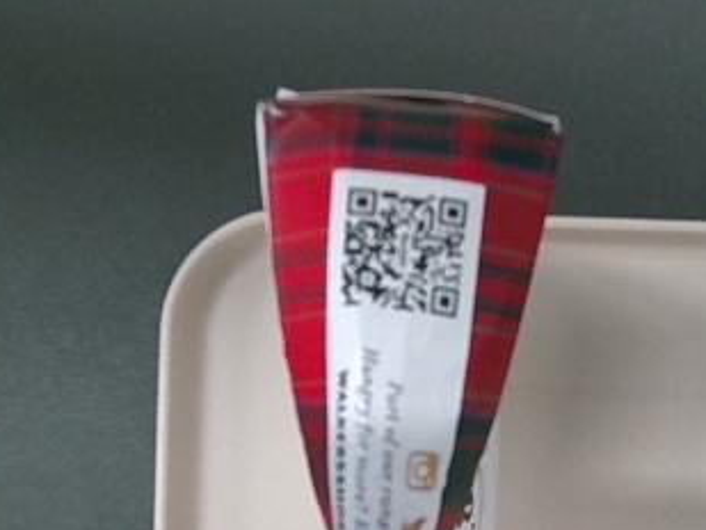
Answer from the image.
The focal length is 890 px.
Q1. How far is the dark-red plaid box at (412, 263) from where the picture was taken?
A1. Roughly 0.111 metres.

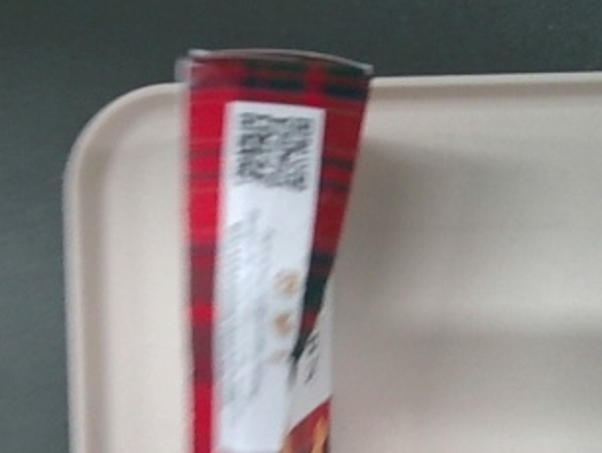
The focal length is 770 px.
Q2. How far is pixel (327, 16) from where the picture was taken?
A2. Roughly 0.268 metres.

